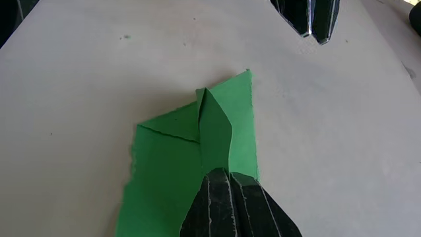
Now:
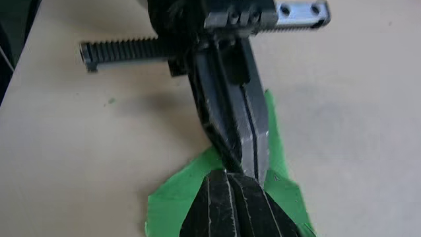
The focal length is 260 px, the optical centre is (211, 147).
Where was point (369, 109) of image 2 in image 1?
[326, 116]
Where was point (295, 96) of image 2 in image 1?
[271, 86]
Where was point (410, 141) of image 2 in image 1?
[351, 147]
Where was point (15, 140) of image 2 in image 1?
[33, 31]
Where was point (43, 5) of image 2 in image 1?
out of view
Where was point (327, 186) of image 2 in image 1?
[279, 153]
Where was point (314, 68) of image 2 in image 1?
[291, 73]
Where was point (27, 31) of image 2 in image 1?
out of view
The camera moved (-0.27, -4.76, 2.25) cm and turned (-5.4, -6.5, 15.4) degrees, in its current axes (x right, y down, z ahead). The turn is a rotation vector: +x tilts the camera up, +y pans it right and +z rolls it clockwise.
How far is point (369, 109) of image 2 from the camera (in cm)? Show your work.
In image 1: (326, 116)
Lens distortion: small
Corrected for the turn = (326, 116) rotated by (5.4, 6.5, -15.4) degrees = (349, 52)
Disparity in y = 52 - 109 = -57 px
Pixels from centre = 52 - 147 = -95 px
Depth = (focal length × move down - pixels from centre × move ahead) / disparity = (260 × (-4.76) - (-95) × 2.25) / (-57) = (-1237.6 - (-213.75)) / (-57) = -1023.85 / (-57) = 18.0 cm
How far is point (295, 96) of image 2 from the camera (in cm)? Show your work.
In image 1: (271, 86)
Lens distortion: small
Corrected for the turn = (271, 86) rotated by (5.4, 6.5, -15.4) degrees = (282, 39)
Disparity in y = 39 - 96 = -57 px
Pixels from centre = 39 - 147 = -108 px
Depth = (focal length × move down - pixels from centre × move ahead) / disparity = (260 × (-4.76) - (-108) × 2.25) / (-57) = (-1237.6 - (-243)) / (-57) = -994.6 / (-57) = 17.4 cm
